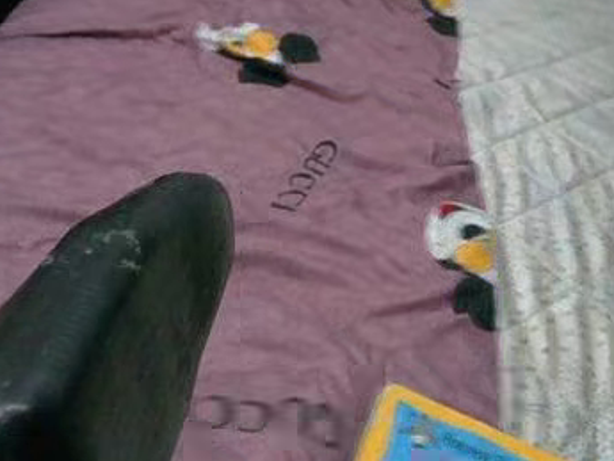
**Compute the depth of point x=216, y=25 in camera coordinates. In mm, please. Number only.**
800

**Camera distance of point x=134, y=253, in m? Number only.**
0.075

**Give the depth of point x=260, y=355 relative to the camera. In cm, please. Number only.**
46.1

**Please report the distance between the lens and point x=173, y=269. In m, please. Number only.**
0.084

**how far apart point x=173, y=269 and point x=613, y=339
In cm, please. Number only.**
56.6

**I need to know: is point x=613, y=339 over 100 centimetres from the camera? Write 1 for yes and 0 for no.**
0

